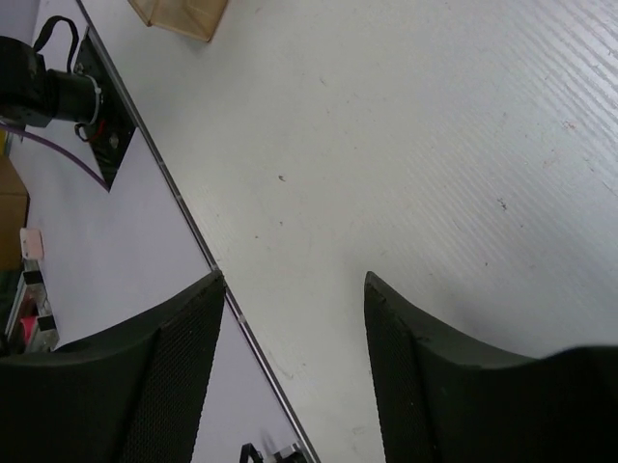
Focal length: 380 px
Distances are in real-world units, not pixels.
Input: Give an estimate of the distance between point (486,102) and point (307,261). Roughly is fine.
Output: 0.17 metres
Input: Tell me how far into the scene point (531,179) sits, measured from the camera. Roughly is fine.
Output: 0.21 metres
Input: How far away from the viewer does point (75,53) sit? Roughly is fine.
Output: 0.57 metres
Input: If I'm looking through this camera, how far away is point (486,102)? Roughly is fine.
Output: 0.22 metres
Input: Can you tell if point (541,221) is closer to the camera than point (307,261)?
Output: yes
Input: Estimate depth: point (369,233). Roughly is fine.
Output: 0.28 metres
